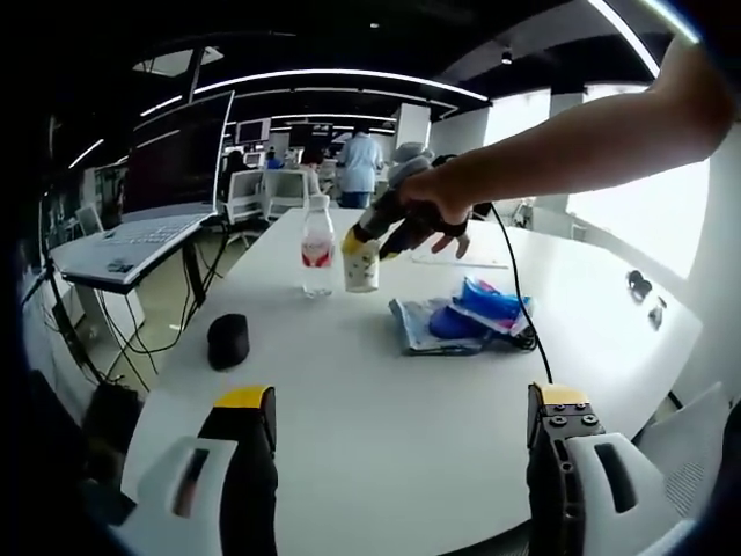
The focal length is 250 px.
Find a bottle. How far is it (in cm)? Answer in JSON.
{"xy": [317, 243], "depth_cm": 36.4}
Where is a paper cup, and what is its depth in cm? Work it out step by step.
Location: (361, 265)
Opposite edges: (344, 266), (378, 266)
Apparent span = 378 - 344 = 34 px
True span ≈ 5.4 cm
Distance from the camera = focal length * true span / apparent span = 250 * 5.4 / 34 = 39.7 cm
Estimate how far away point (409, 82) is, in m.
3.782
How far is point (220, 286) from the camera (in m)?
0.403
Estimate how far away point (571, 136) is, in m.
0.148
